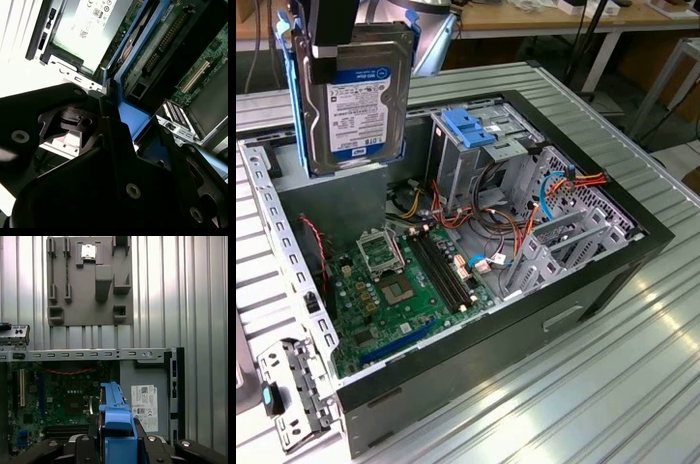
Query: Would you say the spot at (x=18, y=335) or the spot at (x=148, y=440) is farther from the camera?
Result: The spot at (x=18, y=335).
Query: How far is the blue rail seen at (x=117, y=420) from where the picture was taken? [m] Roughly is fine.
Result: About 0.12 m.
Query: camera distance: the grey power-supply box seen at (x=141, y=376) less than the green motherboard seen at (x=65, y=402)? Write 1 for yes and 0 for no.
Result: 1
